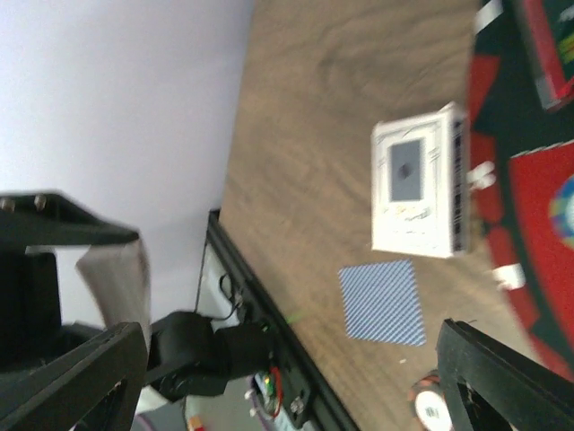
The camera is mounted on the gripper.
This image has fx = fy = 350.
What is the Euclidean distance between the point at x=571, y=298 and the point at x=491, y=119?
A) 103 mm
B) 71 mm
A)
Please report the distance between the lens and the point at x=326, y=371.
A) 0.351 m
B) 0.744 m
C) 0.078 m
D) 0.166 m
A)
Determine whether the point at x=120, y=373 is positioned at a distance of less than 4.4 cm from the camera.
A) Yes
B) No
B)
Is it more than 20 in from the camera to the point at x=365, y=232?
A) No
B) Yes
A)
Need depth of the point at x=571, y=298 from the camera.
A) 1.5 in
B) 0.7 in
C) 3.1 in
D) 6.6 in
D)
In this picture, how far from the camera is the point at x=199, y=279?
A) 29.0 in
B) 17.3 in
A)
